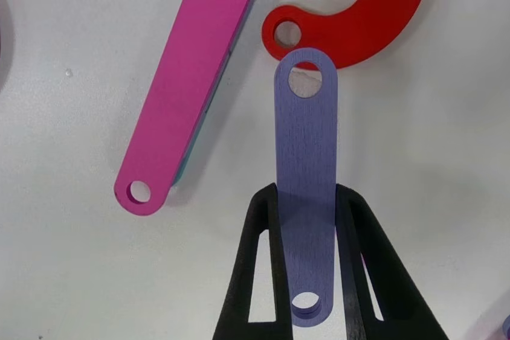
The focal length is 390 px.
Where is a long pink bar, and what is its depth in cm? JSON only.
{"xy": [209, 19], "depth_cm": 13.2}
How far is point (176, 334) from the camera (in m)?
0.186
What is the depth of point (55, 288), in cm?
18.2
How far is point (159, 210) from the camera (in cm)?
16.7
